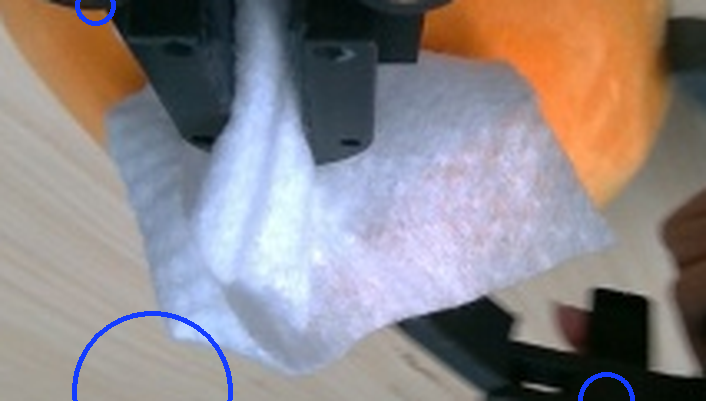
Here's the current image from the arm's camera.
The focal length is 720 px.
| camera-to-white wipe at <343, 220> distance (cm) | 11 |
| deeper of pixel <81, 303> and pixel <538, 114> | pixel <81, 303> |
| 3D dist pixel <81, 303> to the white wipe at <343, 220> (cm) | 27 |
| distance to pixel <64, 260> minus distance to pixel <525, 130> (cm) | 21 |
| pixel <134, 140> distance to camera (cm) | 12 |
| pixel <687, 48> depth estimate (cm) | 13 |
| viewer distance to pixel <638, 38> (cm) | 12 |
